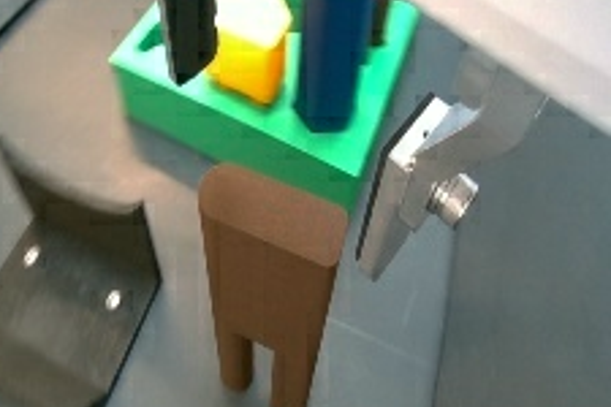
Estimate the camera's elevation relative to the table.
Approximately 29 centimetres

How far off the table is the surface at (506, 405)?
Approximately 4 centimetres

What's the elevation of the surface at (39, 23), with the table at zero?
Approximately 0 centimetres

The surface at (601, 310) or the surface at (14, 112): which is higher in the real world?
The surface at (601, 310)

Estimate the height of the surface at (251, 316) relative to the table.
Approximately 10 centimetres

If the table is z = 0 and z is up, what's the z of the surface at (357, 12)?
Approximately 13 centimetres

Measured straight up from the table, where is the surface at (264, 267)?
Approximately 14 centimetres

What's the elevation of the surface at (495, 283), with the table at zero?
Approximately 3 centimetres

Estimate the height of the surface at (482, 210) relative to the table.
Approximately 2 centimetres

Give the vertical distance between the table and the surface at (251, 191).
Approximately 15 centimetres

